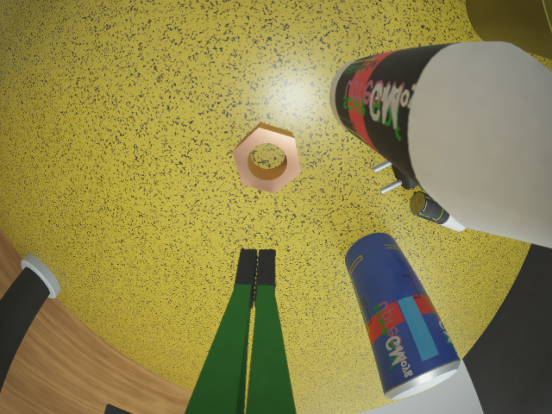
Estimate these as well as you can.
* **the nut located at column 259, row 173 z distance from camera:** 15 cm
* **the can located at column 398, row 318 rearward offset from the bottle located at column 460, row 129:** 8 cm
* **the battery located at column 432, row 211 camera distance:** 16 cm
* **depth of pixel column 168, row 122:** 14 cm
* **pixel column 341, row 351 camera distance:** 32 cm
